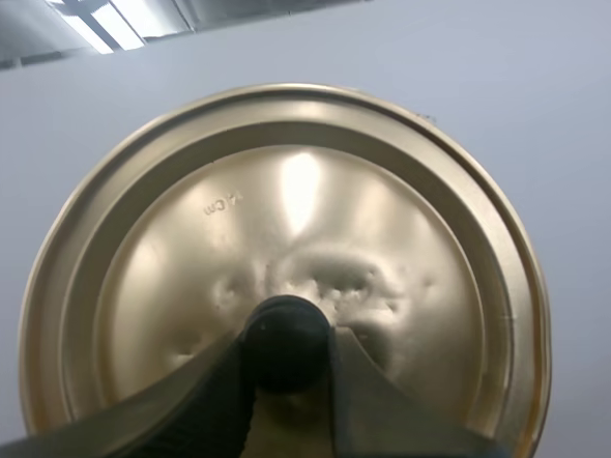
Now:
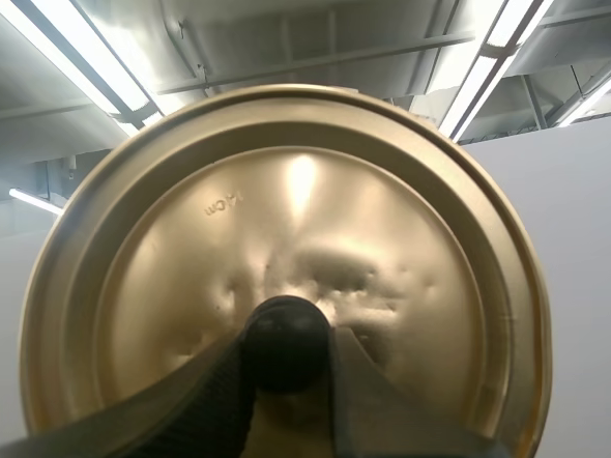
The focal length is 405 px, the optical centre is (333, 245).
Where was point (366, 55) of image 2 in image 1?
out of view
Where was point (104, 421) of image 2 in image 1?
on the gripper
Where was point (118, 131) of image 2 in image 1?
[65, 28]
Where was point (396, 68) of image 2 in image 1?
out of view
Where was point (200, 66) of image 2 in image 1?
out of view
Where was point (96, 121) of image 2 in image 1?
[37, 14]
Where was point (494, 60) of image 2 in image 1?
out of view
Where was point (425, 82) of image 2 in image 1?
out of view
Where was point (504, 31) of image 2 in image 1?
out of view
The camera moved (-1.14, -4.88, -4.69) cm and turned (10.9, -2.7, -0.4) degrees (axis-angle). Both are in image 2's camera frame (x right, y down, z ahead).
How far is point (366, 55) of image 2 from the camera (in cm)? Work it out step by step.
Match in image 1: out of view, so can't triangulate
Depth by eye ≈ 217.3 cm
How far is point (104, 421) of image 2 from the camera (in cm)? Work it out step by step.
Match in image 1: it moves with the camera, so can't triangulate
Depth by eye ≈ 6.7 cm
